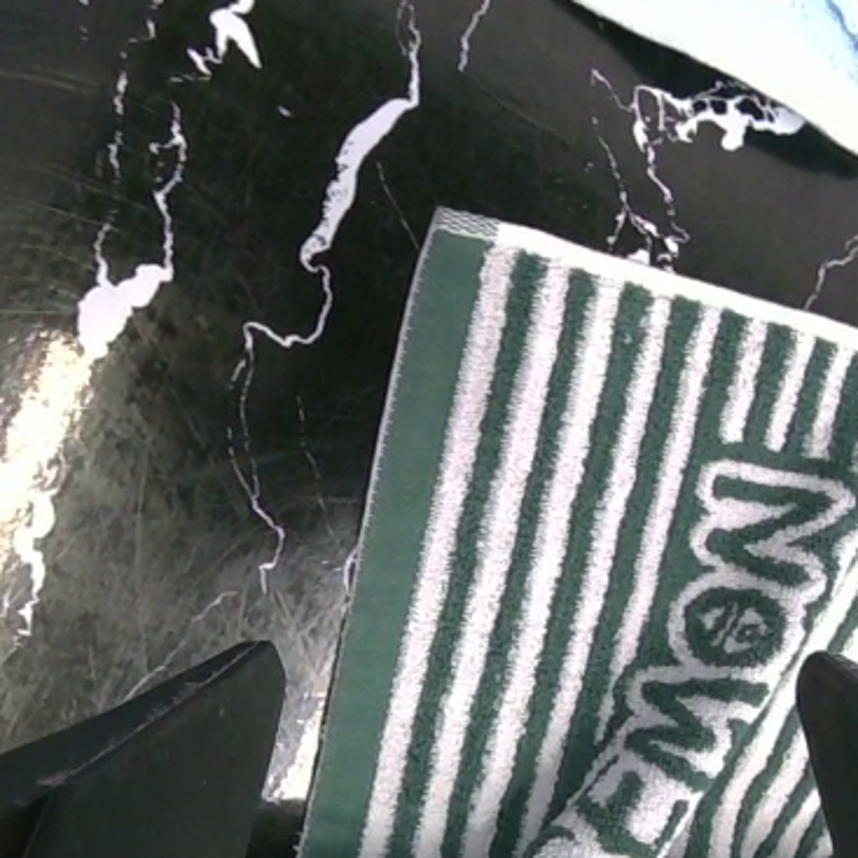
Input: Are the gripper fingertips closer than 100 mm to the pale blue towel at (835, 54)?
Output: No
Input: How much more must the gripper move forward for its fingers to be level with the striped cloth at (658, 487) (mm)? Number only.
Output: 110
Input: Does the direction the gripper faces take it within 40 mm of the striped cloth at (658, 487)?
Output: No
